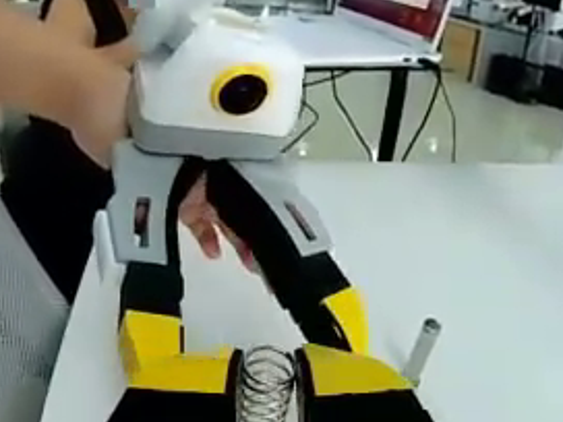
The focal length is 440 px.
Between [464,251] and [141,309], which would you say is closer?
[141,309]

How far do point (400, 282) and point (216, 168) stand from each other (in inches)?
9.71

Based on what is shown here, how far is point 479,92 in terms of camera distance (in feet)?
14.200

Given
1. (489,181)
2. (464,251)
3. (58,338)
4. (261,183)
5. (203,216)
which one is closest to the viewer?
(261,183)

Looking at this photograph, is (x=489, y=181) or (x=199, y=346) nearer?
(x=199, y=346)

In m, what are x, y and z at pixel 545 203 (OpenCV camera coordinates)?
(0.395, -0.003, 0.575)

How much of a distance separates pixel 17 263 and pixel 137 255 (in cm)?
16.6

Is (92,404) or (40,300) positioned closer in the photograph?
(92,404)

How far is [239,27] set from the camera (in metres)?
0.180

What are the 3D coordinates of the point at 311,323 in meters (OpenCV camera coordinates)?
(0.014, 0.050, 0.191)

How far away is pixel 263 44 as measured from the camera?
0.179 metres

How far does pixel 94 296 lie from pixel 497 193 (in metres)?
0.549

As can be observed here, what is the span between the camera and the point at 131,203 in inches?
7.22

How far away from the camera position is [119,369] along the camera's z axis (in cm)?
27.6

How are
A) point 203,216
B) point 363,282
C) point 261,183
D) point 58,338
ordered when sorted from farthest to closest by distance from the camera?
point 363,282, point 58,338, point 203,216, point 261,183

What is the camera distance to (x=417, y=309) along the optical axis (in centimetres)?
36.6

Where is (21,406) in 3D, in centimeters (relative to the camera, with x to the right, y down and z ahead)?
(-16.7, 13.4, 23.2)

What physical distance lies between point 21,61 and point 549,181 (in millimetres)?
754

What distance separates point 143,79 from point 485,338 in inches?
12.78

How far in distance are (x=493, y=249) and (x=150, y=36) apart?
1.418ft

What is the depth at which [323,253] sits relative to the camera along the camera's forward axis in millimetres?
204

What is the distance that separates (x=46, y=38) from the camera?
23.6cm

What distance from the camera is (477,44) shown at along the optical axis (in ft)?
14.056
